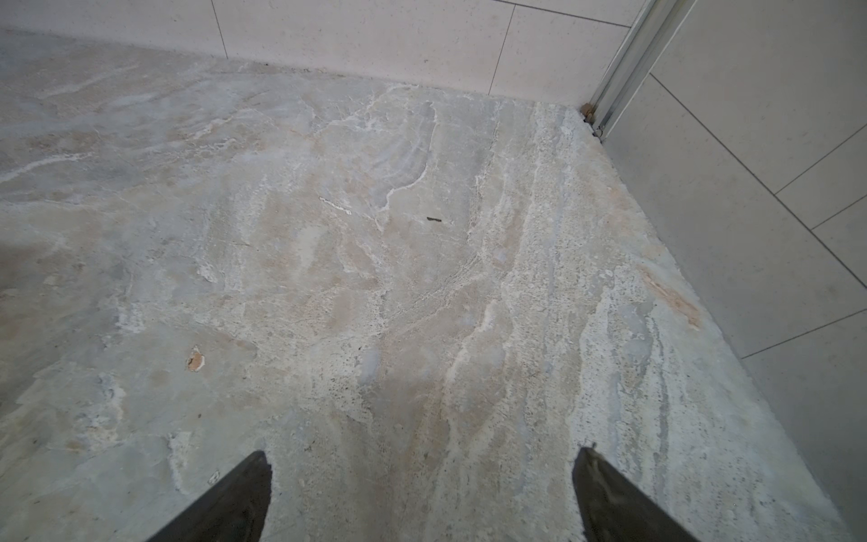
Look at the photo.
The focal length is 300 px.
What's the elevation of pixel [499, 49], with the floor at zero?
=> Its height is 3.2 centimetres.
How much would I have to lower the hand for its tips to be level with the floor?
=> The tips are 5.6 centimetres up.
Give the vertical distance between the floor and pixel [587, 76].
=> Its height is 1.8 centimetres.
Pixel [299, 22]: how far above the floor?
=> Its height is 3.3 centimetres.
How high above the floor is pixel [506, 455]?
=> It's 0.0 centimetres up.
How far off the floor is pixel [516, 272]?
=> It's 0.0 centimetres up.
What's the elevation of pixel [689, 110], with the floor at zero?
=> Its height is 4.0 centimetres.
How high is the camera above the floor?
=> It's 16.2 centimetres up.
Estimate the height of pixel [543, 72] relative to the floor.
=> Its height is 1.6 centimetres.
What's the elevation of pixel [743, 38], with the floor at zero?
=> It's 9.6 centimetres up.
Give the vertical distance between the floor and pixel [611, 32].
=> Its height is 6.0 centimetres.
